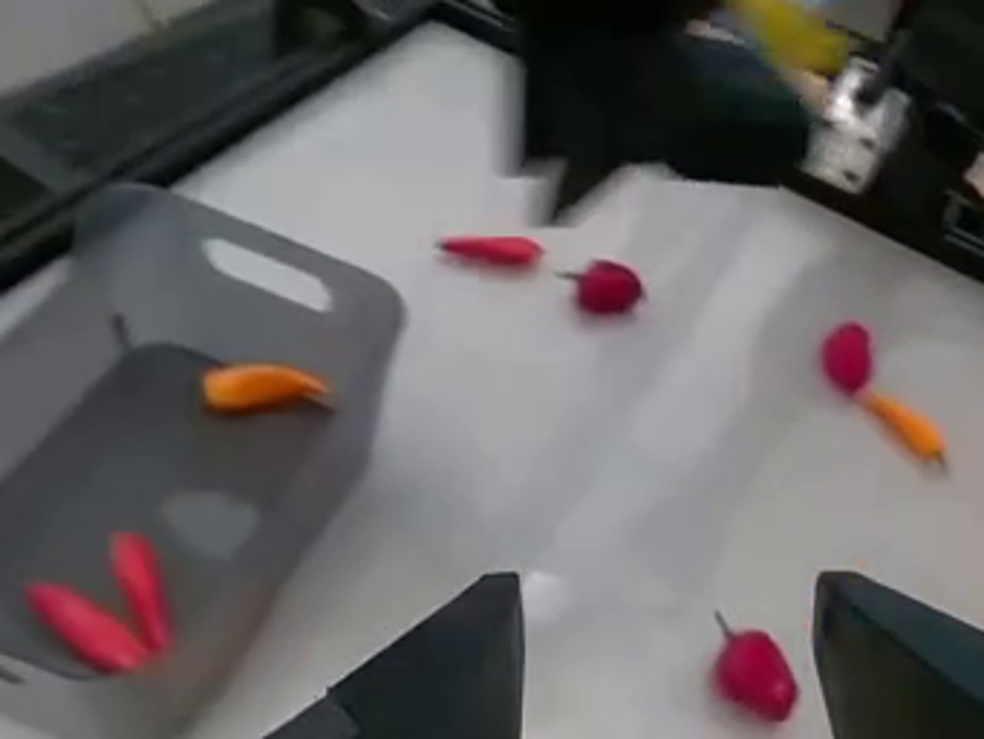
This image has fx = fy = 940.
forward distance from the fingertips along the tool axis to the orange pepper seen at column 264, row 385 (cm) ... 31
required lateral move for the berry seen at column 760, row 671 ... right
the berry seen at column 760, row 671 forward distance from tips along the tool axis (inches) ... 9
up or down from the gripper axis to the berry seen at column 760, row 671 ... down
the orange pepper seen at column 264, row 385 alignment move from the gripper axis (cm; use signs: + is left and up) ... (15, -5)
